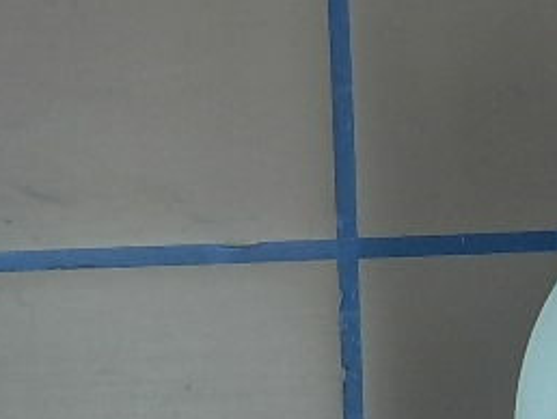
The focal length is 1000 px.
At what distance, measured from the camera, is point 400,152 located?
468mm

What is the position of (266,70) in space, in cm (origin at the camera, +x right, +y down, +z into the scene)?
(-0.6, -6.6, 46.9)

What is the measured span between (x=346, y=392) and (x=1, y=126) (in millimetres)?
209

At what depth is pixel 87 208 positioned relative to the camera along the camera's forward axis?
480 millimetres

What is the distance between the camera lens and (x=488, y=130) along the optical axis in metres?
0.465

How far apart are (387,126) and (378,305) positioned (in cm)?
8.5

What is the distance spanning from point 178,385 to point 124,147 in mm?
117

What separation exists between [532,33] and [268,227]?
15.2 cm

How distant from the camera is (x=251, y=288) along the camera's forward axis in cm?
47.7

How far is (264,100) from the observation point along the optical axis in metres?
0.470

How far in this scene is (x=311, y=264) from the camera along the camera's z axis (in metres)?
0.474

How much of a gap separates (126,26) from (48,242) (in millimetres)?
110

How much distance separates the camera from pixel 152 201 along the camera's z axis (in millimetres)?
477

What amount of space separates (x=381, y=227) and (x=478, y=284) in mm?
53

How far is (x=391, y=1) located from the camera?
0.464 meters

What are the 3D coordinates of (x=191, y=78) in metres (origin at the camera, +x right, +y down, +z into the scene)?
(-0.041, -0.062, 0.472)

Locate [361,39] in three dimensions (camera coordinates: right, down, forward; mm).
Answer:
(39, -79, 466)

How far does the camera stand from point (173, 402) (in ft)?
1.587
